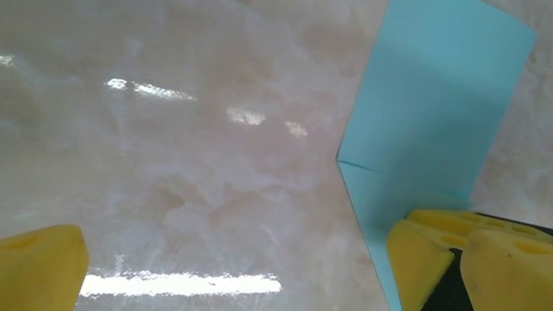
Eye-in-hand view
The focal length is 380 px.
sideways alignment to the paper at (449, 56) ... Right 9 centimeters.
the paper at (449, 56) forward distance from tips along the gripper's pointing direction ... 12 centimeters.
